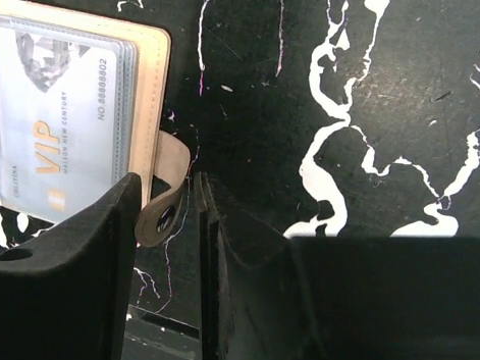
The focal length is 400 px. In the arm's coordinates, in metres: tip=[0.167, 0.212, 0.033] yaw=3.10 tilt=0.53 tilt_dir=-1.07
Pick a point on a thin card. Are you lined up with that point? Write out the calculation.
Thin card: pixel (55, 84)
Going straight down, the gripper lands at: (179, 158)
Offset right in the picture ≈ -0.048 m
Offset up in the picture ≈ 0.029 m
Picture right, in the arm's axes = (cos(yaw), sin(yaw)) = (cos(3.10), sin(3.10)) = (-0.999, 0.042)
Picture up, in the arm's axes = (-sin(yaw), cos(yaw)) = (-0.042, -0.999)
Move = offset right × picture right + offset up × picture up = -0.048 × (-0.999, 0.042) + 0.029 × (-0.042, -0.999) = (0.047, -0.031) m
Target = tip + move = (0.167, 0.212) + (0.047, -0.031) = (0.214, 0.181) m
Length of the move = √(0.047² + (-0.031)²) = 0.056 m
Lined up (within 0.02 m)? 0.056 ≥ 0.02, so no
